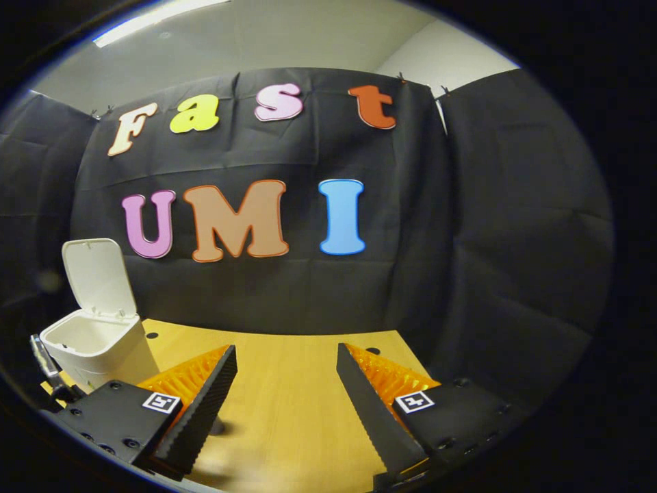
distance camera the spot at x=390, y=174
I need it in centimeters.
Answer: 78.7
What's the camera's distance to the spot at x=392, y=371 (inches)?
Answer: 4.1
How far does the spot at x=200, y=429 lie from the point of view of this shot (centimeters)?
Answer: 5.1
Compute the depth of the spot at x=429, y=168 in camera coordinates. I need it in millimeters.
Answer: 797
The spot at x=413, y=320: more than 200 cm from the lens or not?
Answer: no
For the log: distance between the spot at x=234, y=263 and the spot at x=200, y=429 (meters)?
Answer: 0.753
